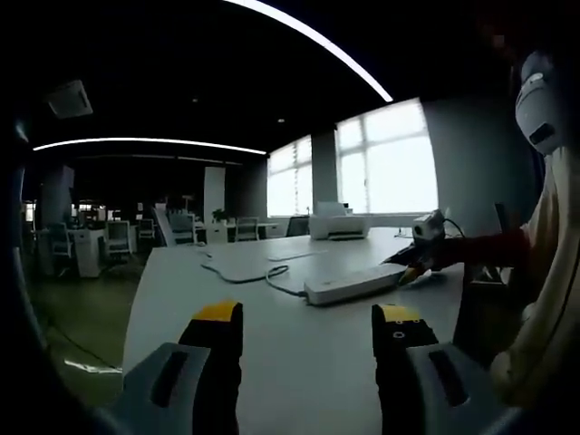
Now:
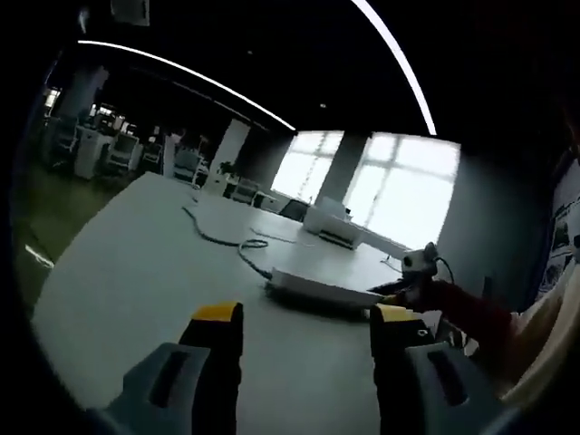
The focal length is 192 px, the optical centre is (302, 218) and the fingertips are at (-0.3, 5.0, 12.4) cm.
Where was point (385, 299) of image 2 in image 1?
[405, 274]
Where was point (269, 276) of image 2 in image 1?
[304, 294]
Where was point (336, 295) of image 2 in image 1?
[367, 288]
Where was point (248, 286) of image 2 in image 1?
[291, 310]
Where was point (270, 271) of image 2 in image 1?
[303, 289]
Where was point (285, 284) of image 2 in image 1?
[319, 296]
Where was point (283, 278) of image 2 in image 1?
[315, 291]
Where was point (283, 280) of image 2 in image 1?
[316, 293]
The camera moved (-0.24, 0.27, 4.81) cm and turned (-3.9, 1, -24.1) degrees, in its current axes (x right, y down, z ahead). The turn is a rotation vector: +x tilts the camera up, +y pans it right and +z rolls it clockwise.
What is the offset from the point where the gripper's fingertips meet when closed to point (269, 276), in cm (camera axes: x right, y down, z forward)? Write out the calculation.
In image 1: (304, 294)
Lens distortion: small
Corrected for the turn = (304, 294) rotated by (3.9, -1, 24.1) degrees = (273, 273)
Disparity in x = 273 - 269 = 4 px, too small to triangulate
Depth by eye ≈ 29.9 cm
Right of the camera ≈ -5.5 cm
Down from the camera ≈ 9.6 cm
From the fingertips = (right, down, depth) - fingertips = (-5.5, 9.6, 29.9) - (-0.3, 5.0, 12.4) = (-5.2, 4.6, 17.5) cm
Between the fingers? no
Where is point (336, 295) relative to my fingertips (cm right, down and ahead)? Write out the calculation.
In image 1: (367, 288)
Lens distortion: small
Corrected for the turn = (367, 288) rotated by (3.9, -1, 24.1) degrees = (331, 293)
Disparity in x = 331 - 336 = -5 px, too small to triangulate
Depth by eye ≈ 27.8 cm
Right of the camera ≈ 5.2 cm
Down from the camera ≈ 12.1 cm
From the fingertips = (right, down, depth) - fingertips = (5.2, 12.1, 27.8) - (-0.3, 5.0, 12.4) = (5.5, 7.1, 15.4) cm
Between the fingers? no
